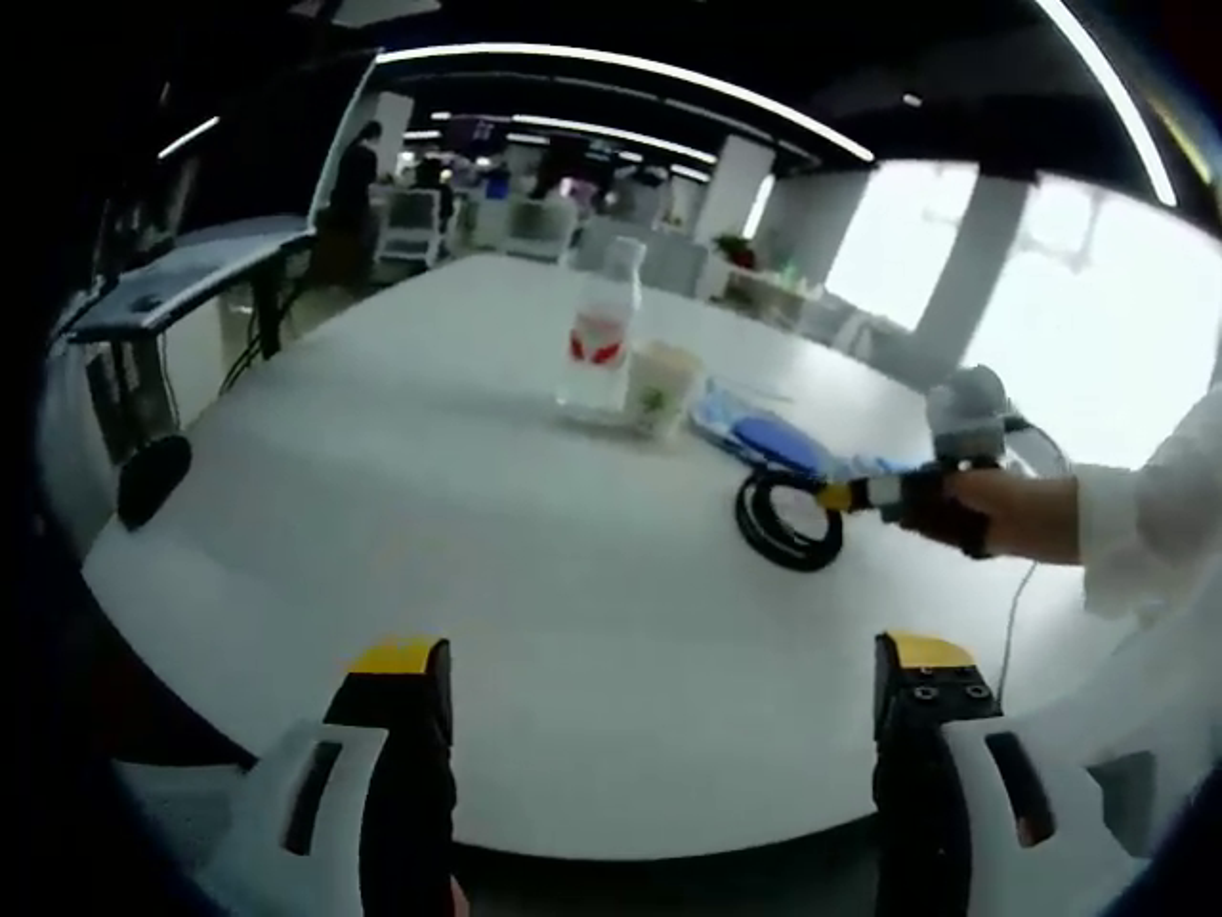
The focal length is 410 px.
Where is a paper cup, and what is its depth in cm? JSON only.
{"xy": [663, 373], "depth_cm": 35.2}
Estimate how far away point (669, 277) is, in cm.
133.1
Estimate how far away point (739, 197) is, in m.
4.519
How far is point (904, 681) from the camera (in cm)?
7.5
